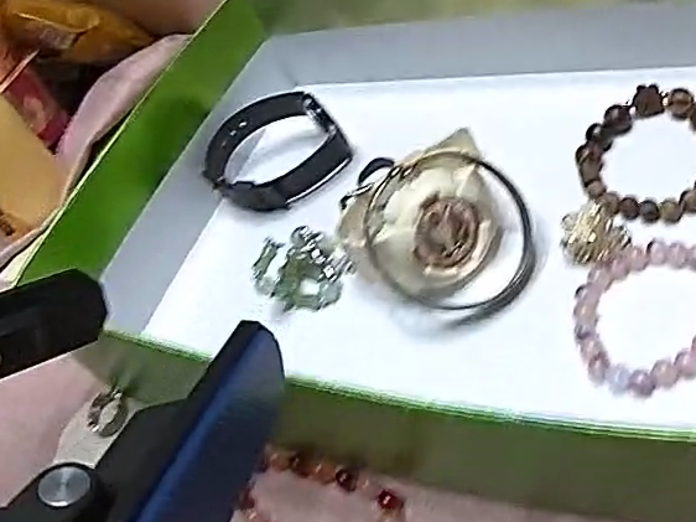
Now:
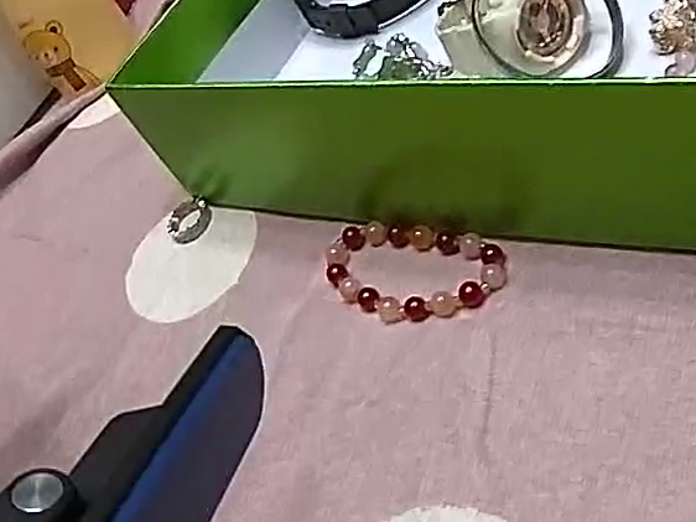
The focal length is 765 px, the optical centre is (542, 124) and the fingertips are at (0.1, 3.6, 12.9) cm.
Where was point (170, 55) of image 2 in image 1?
[87, 223]
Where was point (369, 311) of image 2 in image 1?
out of view
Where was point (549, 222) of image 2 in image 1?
[442, 478]
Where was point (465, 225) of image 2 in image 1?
[364, 463]
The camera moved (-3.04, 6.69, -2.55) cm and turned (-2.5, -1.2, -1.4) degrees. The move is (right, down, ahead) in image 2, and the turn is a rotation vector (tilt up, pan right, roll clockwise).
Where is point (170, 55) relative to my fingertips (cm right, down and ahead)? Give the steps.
Same point in image 1: (87, 223)
Lens distortion: too large to triangulate
Estimated depth: about 30.8 cm
Right of the camera: about -16.4 cm
Down from the camera: about -3.0 cm
From the fingertips = (right, down, depth) - fingertips = (-16.4, -3.0, 30.8) - (0.1, 3.6, 12.9) = (-16.5, -6.6, 17.9) cm
Would the fingertips close on that exact spot? no
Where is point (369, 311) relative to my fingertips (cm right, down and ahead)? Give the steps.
Same point in image 1: out of view, so can't triangulate
Estimated depth: about 25.3 cm
Right of the camera: about -6.0 cm
Down from the camera: about 6.4 cm
From the fingertips = (right, down, depth) - fingertips = (-6.0, 6.4, 25.3) - (0.1, 3.6, 12.9) = (-6.1, 2.8, 12.4) cm
Would the fingertips close on that exact spot? no
